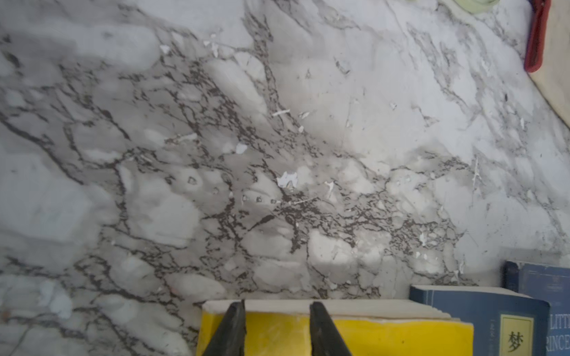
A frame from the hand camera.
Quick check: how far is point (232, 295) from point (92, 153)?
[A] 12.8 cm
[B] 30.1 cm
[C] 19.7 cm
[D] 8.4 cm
D

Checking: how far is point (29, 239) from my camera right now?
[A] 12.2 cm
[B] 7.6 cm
B

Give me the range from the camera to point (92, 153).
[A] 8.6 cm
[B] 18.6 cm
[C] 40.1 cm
A

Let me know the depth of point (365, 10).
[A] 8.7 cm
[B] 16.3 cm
B

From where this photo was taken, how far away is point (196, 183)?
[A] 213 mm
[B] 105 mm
B

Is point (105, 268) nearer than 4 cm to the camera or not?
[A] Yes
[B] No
B

